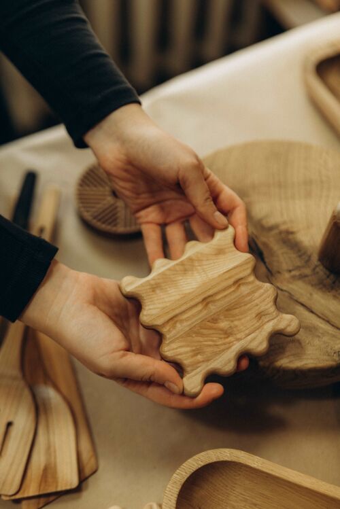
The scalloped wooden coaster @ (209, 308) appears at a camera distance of 57.9 centimeters.
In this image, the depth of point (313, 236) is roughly 64.2 centimeters.
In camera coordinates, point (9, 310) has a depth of 60.4 centimeters.
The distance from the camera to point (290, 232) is 64.7 centimeters.
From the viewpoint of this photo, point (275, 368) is 57.1 centimeters away.
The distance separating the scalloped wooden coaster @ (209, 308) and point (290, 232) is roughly 12.4 centimeters.
